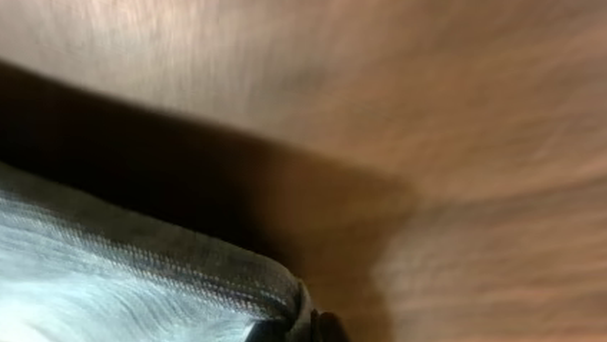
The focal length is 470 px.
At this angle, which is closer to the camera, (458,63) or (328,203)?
(458,63)

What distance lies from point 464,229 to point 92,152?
0.10 metres

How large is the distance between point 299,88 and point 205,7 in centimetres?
2.7

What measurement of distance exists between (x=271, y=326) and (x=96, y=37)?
0.267 feet

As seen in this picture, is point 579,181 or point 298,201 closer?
point 579,181

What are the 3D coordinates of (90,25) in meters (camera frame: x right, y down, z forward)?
(-0.052, -0.036, 0.112)

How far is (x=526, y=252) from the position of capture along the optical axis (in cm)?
10.8

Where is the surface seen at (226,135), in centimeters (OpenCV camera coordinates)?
(-1.9, -0.9, 11.6)

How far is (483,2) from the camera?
86 millimetres

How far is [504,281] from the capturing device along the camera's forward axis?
113 millimetres

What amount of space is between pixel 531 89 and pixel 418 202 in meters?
0.04

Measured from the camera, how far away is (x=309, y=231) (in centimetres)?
12.2

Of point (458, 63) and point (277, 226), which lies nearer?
point (458, 63)

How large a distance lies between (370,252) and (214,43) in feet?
0.21

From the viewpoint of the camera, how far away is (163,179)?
12.8cm

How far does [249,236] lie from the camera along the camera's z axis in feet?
0.42

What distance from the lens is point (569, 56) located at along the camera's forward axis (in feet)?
0.28

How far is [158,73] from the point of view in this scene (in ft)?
0.37

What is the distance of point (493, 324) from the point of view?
4.73 inches

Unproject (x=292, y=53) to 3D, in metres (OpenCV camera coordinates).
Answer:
(-0.002, -0.026, 0.102)

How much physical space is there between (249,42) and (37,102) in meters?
0.07
